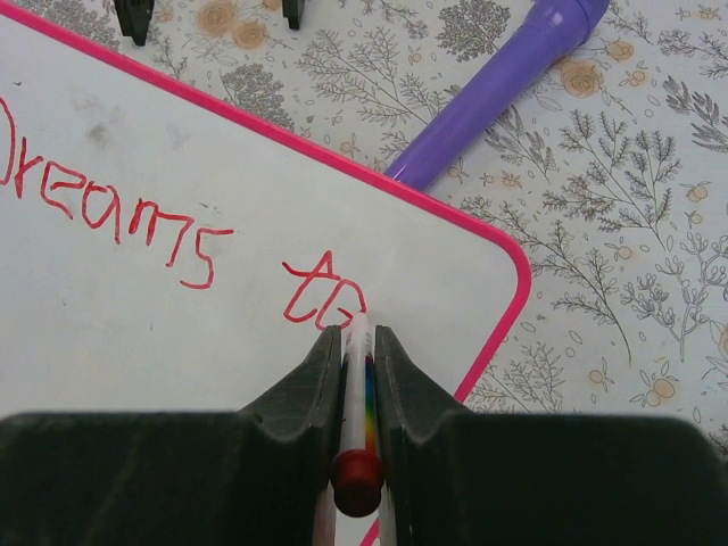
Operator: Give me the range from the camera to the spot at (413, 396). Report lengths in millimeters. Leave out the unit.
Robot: 90
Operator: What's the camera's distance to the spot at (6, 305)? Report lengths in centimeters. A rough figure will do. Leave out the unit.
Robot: 24
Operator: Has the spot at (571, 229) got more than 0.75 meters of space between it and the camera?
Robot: no
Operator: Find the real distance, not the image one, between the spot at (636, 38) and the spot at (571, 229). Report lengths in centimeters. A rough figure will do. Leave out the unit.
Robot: 17
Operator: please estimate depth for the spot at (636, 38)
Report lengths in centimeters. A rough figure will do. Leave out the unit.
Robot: 34
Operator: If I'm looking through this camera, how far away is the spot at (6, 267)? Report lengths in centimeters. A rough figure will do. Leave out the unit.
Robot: 23
